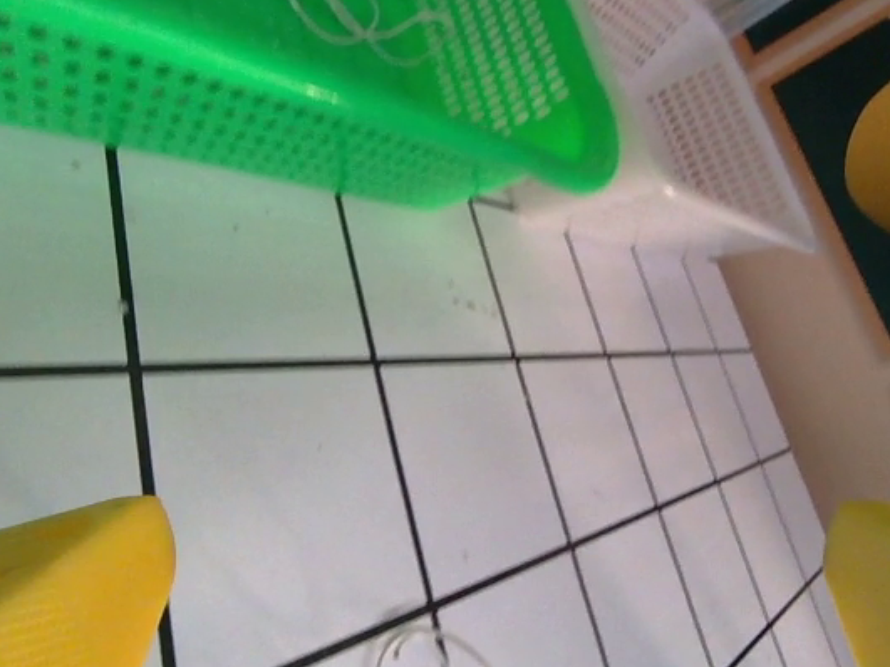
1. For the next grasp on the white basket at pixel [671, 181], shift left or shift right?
Easy: right.
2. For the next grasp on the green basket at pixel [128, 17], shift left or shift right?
Easy: left.
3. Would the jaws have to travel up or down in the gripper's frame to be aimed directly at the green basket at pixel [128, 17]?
Go up.
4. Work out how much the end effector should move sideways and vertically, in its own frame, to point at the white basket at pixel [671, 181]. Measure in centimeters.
Move the gripper 9 cm to the right and 3 cm down.
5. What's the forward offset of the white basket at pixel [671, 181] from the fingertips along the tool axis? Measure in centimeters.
It's 26 cm.
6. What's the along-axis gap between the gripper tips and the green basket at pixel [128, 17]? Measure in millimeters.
Roughly 81 mm.
